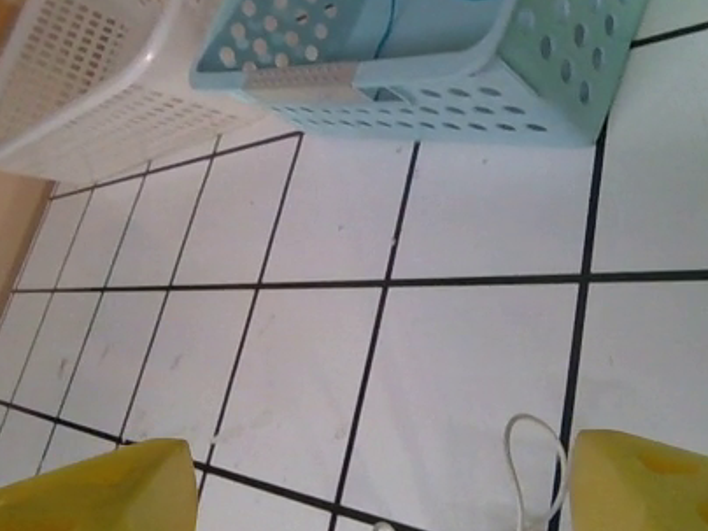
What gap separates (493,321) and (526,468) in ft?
0.189

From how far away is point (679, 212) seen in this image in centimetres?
23.6

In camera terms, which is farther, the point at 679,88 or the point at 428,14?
the point at 428,14

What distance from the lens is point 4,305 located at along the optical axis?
75.3 cm

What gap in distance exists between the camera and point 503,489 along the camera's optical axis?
0.247 meters

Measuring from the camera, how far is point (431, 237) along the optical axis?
0.314 m

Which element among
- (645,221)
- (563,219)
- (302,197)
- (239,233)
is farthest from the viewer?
(239,233)

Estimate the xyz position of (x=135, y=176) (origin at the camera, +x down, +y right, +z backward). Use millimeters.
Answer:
(-75, -182, -576)

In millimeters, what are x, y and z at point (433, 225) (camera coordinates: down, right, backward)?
(-19, 37, -316)

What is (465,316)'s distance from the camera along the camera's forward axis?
0.285 meters

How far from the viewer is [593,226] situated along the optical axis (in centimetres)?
25.8

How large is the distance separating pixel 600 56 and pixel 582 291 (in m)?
0.089

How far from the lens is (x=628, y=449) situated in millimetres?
83

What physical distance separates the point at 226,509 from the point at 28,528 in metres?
0.290

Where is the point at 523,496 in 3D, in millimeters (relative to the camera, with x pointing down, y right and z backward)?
(79, 58, -241)

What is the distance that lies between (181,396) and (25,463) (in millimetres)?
194

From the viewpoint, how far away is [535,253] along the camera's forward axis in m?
0.272

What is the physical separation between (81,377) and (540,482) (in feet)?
1.237

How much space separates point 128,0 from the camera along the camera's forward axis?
2.220 ft

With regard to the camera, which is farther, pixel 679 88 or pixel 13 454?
pixel 13 454

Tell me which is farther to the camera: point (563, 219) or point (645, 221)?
point (563, 219)

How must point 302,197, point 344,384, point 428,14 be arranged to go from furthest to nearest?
point 302,197 → point 428,14 → point 344,384

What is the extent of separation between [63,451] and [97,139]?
217mm
